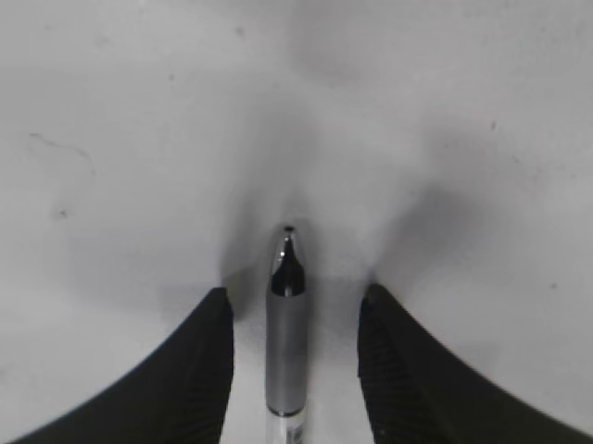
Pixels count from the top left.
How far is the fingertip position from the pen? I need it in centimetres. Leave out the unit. 0.9
